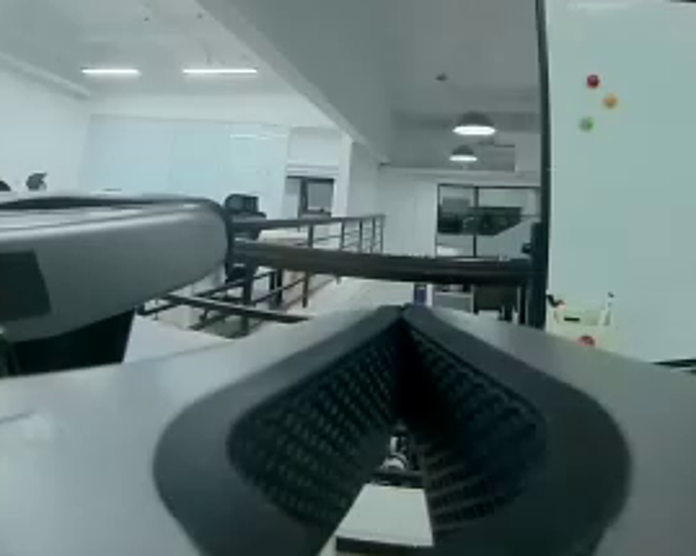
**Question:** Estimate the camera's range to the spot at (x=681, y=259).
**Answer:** Estimated at 704 millimeters.

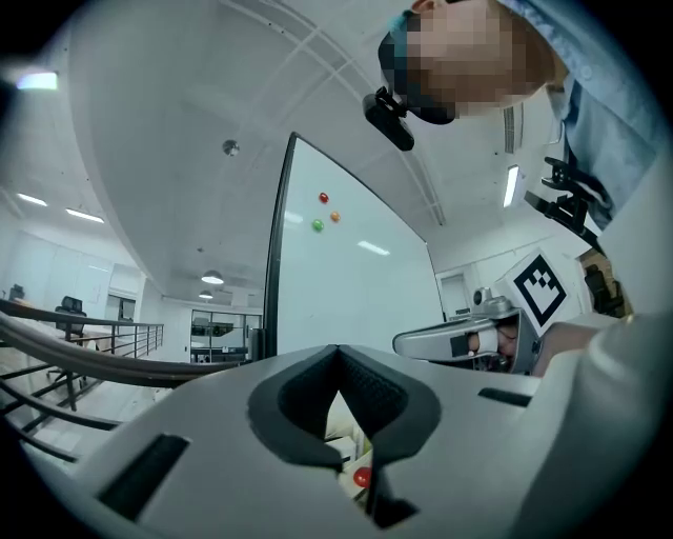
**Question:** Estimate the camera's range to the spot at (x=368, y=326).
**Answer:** Estimated at 392 millimeters.

